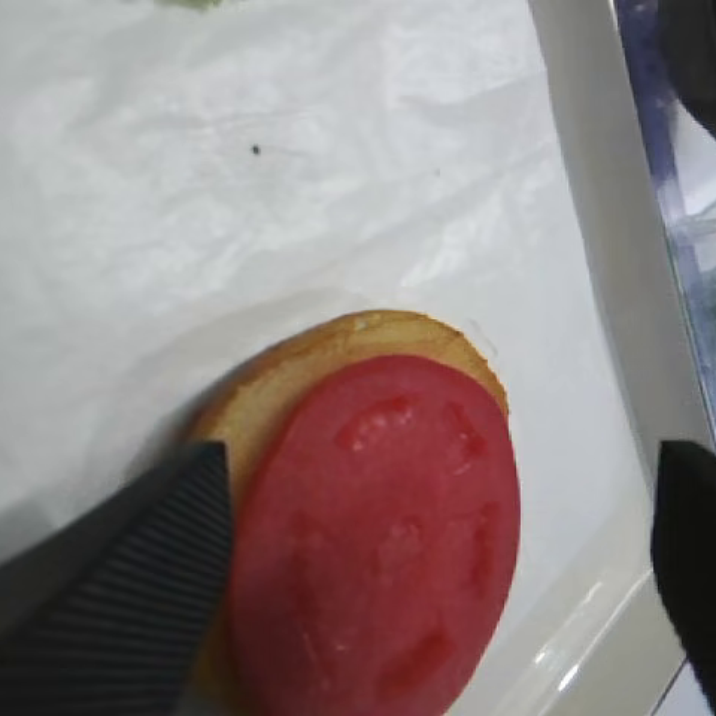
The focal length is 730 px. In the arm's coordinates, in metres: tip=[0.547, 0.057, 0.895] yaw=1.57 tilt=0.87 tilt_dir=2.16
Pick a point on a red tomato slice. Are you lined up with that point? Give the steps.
Red tomato slice: pixel (378, 528)
Spot straight below the gripper: (310, 471)
Offset right in the image: about 0.019 m
Offset up in the image: about -0.015 m
Image right, in the arm's axes = (cos(yaw), sin(yaw)) = (cos(1.57), sin(1.57)) = (0.001, 1.000)
Image up, in the arm's axes = (-sin(yaw), cos(yaw)) = (-1.000, 0.001)
Move = offset right * image right + offset up * image up = 0.019 * (0.001, 1.000) + (-0.015) * (-1.000, 0.001) = (0.015, 0.019) m
New position = tip + move = (0.547, 0.057) + (0.015, 0.019) = (0.562, 0.076) m
Distance to move = sqrt(0.015^2 + 0.019^2) = 0.024 m
Lined up (within 0.02 m)? 0.024 >= 0.02, so no
